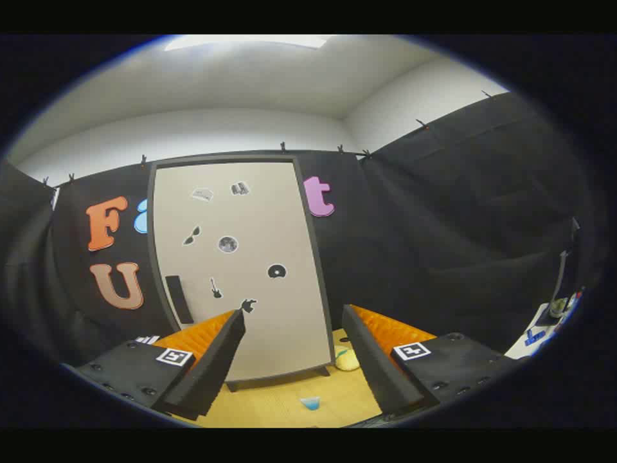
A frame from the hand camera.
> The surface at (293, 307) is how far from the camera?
Close to 48.8 cm.
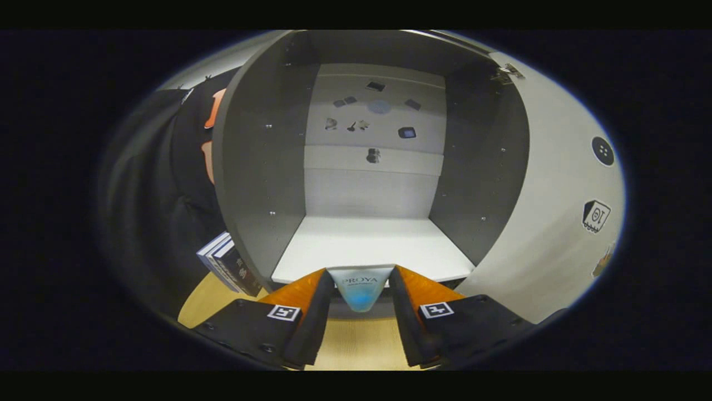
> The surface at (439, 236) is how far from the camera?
Close to 44.7 cm.
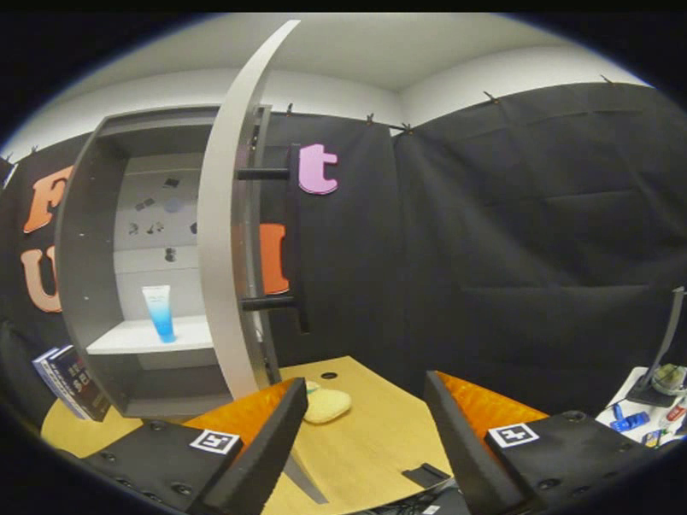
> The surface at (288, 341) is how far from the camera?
Close to 111.9 cm.
